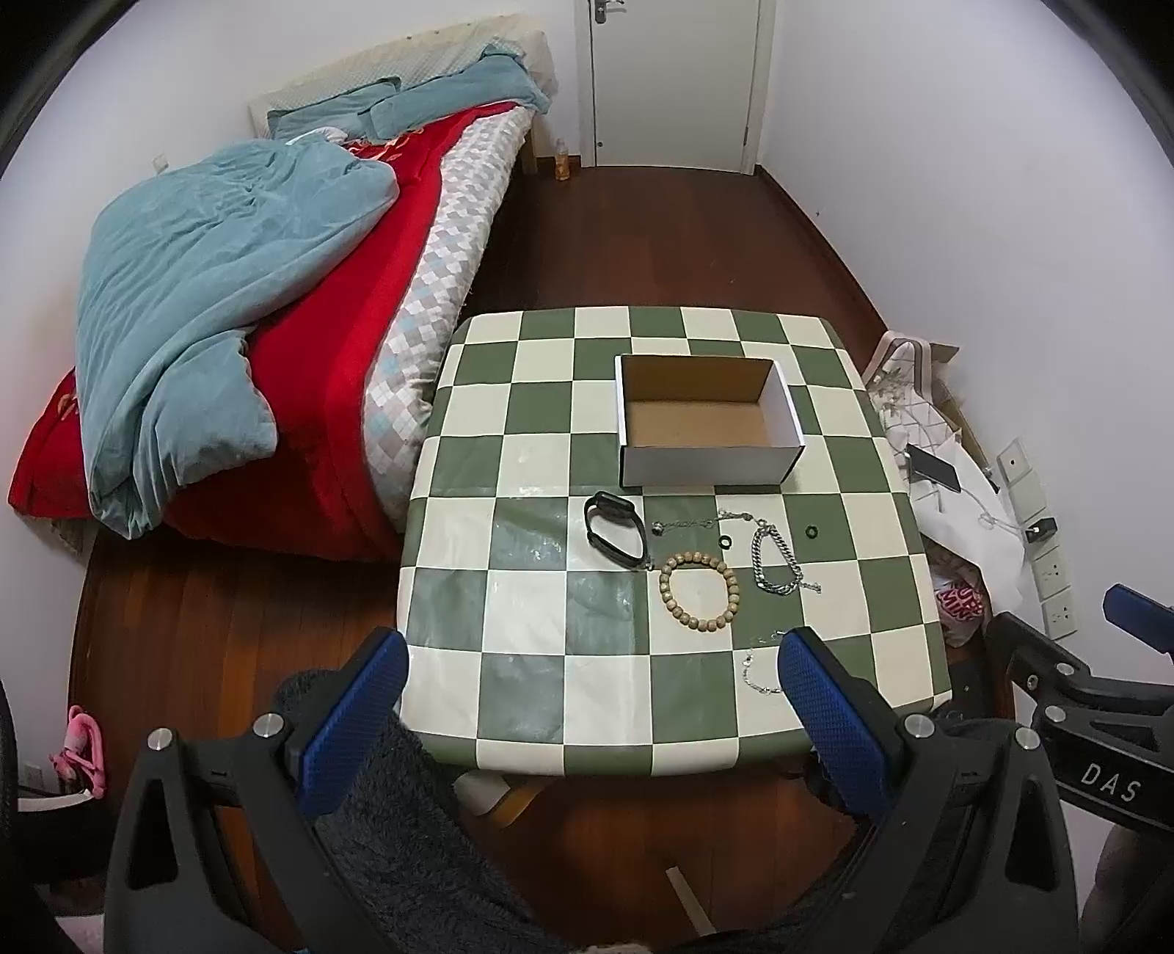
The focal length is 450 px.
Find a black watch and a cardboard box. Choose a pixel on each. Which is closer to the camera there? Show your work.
Black watch: pixel (613, 508), depth ≈ 43.0 cm
Cardboard box: pixel (698, 419), depth ≈ 51.1 cm
Compare the depths: 43.0 < 51.1
Closer to the camera: black watch
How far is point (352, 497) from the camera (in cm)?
56.1
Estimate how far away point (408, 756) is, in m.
0.31
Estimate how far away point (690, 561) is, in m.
0.43
